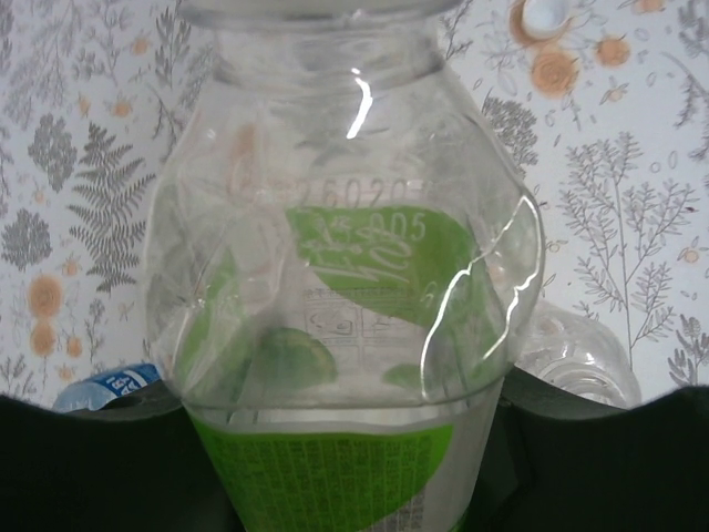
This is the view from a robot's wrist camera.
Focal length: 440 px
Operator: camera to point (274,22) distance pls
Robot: about 35.1 cm
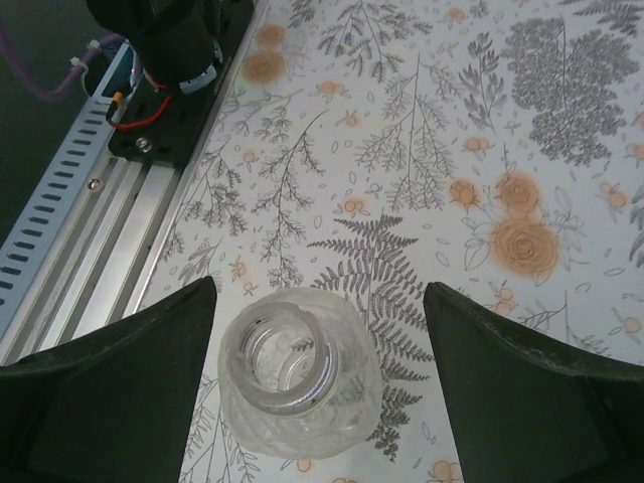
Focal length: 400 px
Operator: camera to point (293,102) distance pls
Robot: about 34.1 cm
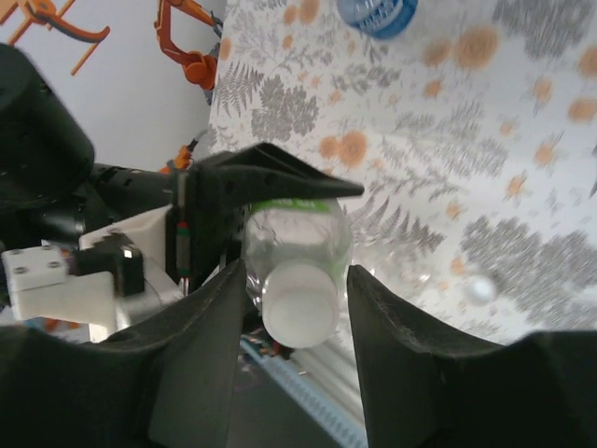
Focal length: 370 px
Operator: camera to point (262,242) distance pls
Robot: about 17.8 cm
